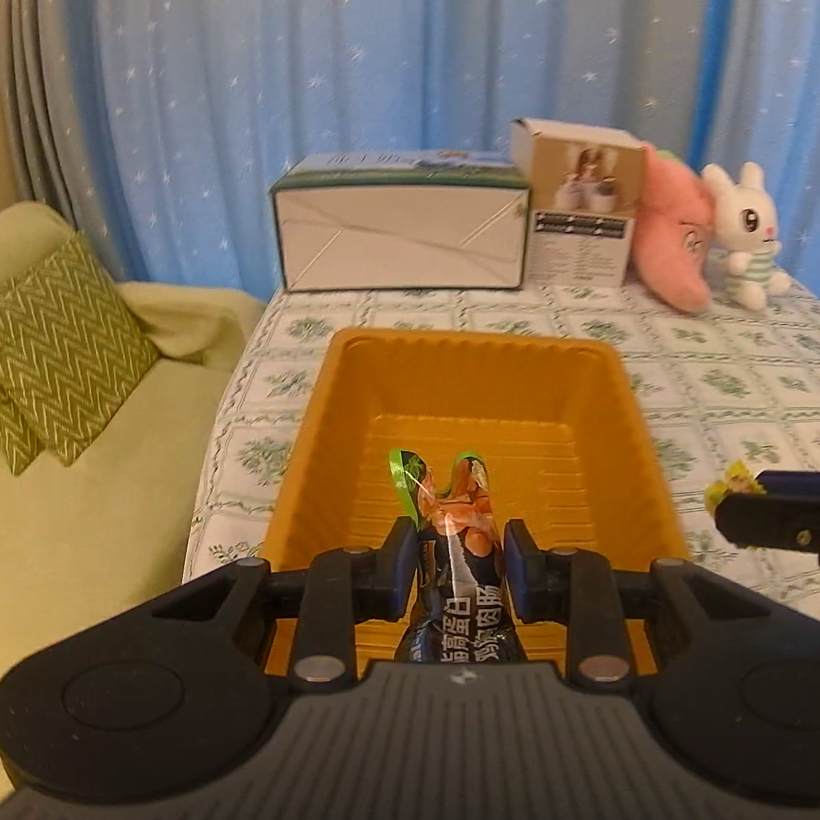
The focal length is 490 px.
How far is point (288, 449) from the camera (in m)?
0.34
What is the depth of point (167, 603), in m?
0.07
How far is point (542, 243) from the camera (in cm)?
53.0
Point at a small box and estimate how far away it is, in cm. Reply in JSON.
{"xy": [440, 218], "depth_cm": 48.3}
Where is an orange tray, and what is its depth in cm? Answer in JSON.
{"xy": [548, 409], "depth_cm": 37.8}
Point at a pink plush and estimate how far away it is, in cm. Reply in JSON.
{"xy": [675, 215], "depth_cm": 52.5}
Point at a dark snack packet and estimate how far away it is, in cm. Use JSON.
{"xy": [459, 618], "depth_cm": 12.6}
